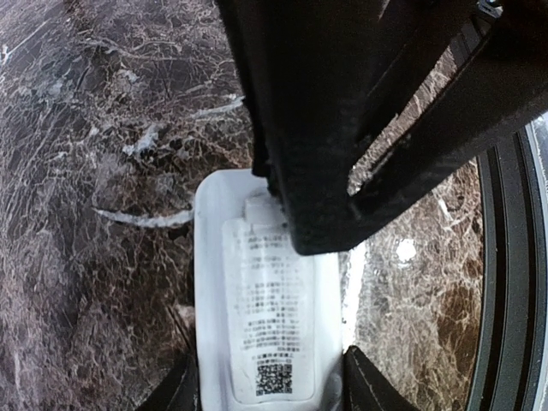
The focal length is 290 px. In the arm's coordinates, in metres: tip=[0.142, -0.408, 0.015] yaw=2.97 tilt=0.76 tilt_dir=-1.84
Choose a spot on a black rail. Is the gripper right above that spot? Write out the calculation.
Black rail: pixel (505, 256)
Spot straight below the gripper: (273, 362)
Error right in the picture ≈ 0.122 m
Error up in the picture ≈ 0.032 m
Picture right, in the arm's axes = (cos(yaw), sin(yaw)) = (cos(2.97), sin(2.97)) = (-0.985, 0.171)
Picture up, in the arm's axes = (-sin(yaw), cos(yaw)) = (-0.171, -0.985)
Move = error right * picture right + error up * picture up = 0.122 * (-0.985, 0.171) + 0.032 * (-0.171, -0.985) = (-0.126, -0.011) m
Goal = tip + move = (0.142, -0.408) + (-0.126, -0.011) = (0.016, -0.419) m
Length of the move = sqrt((-0.126)^2 + (-0.011)^2) = 0.126 m
Lined up (within 0.02 m)? 0.126 >= 0.02, so no
